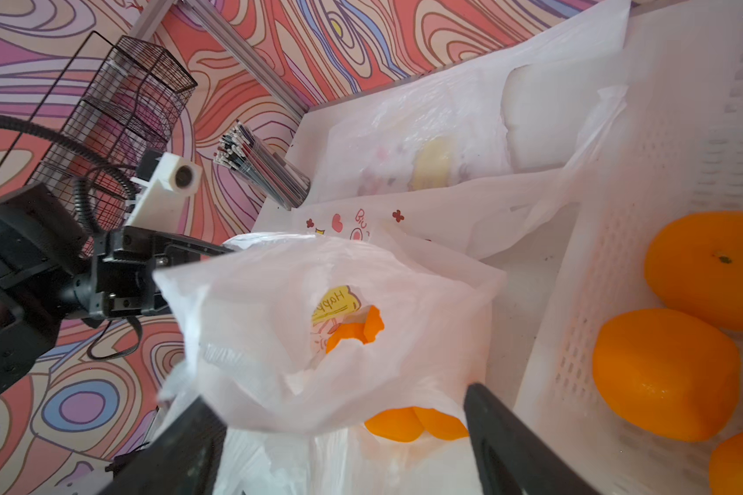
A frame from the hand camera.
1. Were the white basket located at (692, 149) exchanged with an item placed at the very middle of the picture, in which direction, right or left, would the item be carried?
Right
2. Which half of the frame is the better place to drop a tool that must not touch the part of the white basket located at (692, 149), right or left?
Left
